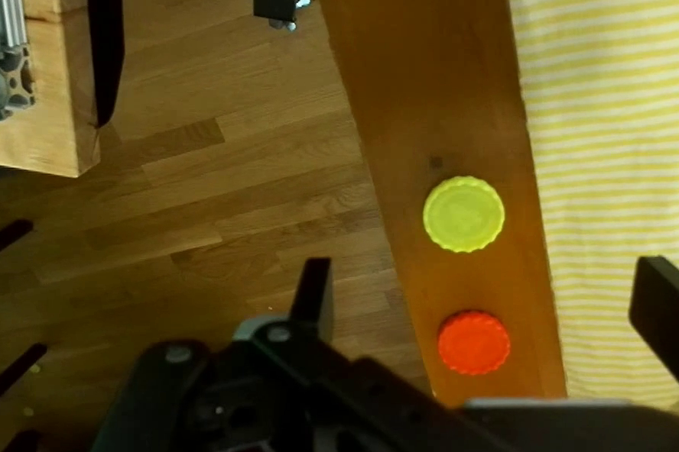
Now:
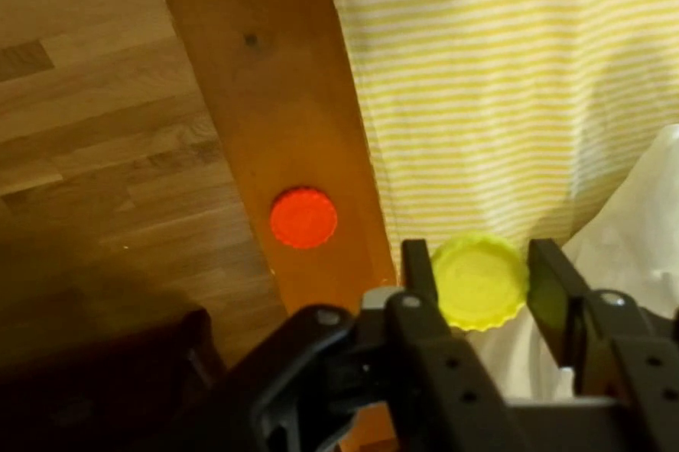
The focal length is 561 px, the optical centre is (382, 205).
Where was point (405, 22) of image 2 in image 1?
[585, 126]
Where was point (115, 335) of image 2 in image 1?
hidden
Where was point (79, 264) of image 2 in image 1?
[228, 320]
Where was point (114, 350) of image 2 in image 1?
hidden
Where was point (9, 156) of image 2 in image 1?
[181, 218]
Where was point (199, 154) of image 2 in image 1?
[343, 224]
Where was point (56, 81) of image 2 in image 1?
[226, 153]
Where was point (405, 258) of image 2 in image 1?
on the gripper
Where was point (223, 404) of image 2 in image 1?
on the gripper
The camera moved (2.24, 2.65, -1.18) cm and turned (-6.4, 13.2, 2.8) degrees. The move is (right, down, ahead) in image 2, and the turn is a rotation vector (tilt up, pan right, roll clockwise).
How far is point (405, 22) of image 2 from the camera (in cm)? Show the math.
Same point in image 1: (585, 126)
Lens distortion: small
With the camera's turn undone = (585, 126) rotated by (6.4, -13.2, -2.8) degrees = (445, 60)
Shift in x = 445 − 405 = 40 px
Pixels from centre = 445 − 382 = 63 px
Depth = (focal length × move right − pixels from centre × move ahead) / shift = (561 × 2.24 − 63 × (-1.18)) / 40 = (1256.64 − (-74.34)) / 40 = 1330.98 / 40 = 33.3 cm
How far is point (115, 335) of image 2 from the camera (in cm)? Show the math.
Same point in image 1: hidden, so can't triangulate
Depth by eye ≈ 145.4 cm
